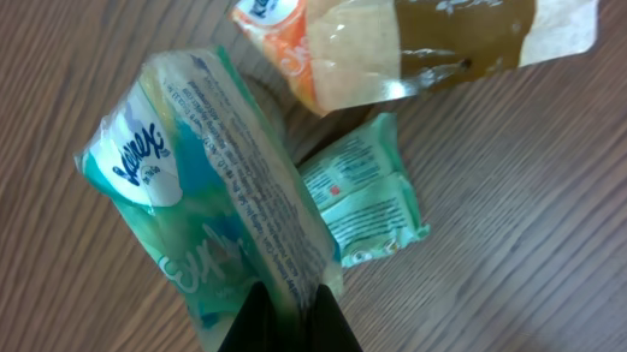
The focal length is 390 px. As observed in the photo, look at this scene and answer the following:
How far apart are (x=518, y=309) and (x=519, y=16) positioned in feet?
0.62

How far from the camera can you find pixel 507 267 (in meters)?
0.26

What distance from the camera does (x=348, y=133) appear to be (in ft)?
0.72

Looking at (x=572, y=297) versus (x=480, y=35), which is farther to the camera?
(x=572, y=297)

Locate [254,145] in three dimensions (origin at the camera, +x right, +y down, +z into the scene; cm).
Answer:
(-1.3, -0.7, 8.7)

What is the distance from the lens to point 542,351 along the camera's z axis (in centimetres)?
27.9

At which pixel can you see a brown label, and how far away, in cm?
(457, 19), 19.2 cm

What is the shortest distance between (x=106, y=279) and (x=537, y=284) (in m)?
0.29

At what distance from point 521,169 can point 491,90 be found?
53 mm

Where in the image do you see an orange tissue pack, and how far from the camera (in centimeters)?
(278, 1), 18.9 centimeters

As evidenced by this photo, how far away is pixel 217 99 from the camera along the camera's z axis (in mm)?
83

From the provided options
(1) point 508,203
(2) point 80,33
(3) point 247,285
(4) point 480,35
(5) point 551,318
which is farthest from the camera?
(5) point 551,318

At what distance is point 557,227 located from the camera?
251mm

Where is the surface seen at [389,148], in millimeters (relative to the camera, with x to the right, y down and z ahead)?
(41, -15, 212)

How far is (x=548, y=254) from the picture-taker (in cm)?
25.7

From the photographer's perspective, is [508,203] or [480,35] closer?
[480,35]

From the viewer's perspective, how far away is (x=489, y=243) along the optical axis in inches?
10.04

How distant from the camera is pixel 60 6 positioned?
0.703 feet

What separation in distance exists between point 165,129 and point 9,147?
232mm

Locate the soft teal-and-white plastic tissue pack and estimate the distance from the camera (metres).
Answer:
[206, 189], 0.081 metres
